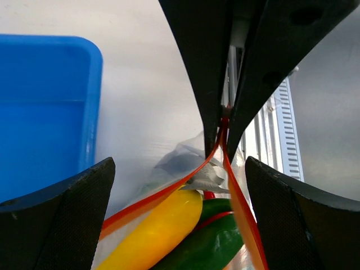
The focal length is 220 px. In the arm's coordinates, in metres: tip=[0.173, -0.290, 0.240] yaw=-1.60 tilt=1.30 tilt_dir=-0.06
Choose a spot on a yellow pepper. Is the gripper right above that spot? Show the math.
Yellow pepper: pixel (160, 225)
Where the gripper would land: (166, 203)
Error right in the picture ~ -0.011 m
Error up in the picture ~ -0.038 m
Picture right, in the arm's axes = (cos(yaw), sin(yaw)) = (cos(-1.60), sin(-1.60)) = (-0.029, -1.000)
Picture up, in the arm's axes = (-sin(yaw), cos(yaw)) = (1.000, -0.029)
Move = error right * picture right + error up * picture up = -0.011 * (-0.029, -1.000) + (-0.038) * (1.000, -0.029) = (-0.038, 0.012) m
Target = tip + move = (0.173, -0.290) + (-0.038, 0.012) = (0.135, -0.278) m
Distance to move = sqrt((-0.038)**2 + 0.012**2) = 0.040 m
Lined up (within 0.02 m)? 0.040 >= 0.02, so no
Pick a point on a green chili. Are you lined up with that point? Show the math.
Green chili: pixel (211, 245)
Where the gripper would land: (166, 203)
Error right in the picture ~ 0.035 m
Error up in the picture ~ -0.054 m
Picture right, in the arm's axes = (cos(yaw), sin(yaw)) = (cos(-1.60), sin(-1.60)) = (-0.029, -1.000)
Picture up, in the arm's axes = (-sin(yaw), cos(yaw)) = (1.000, -0.029)
Move = error right * picture right + error up * picture up = 0.035 * (-0.029, -1.000) + (-0.054) * (1.000, -0.029) = (-0.055, -0.033) m
Target = tip + move = (0.173, -0.290) + (-0.055, -0.033) = (0.118, -0.323) m
Distance to move = sqrt((-0.055)**2 + (-0.033)**2) = 0.064 m
Lined up (within 0.02 m)? 0.064 >= 0.02, so no
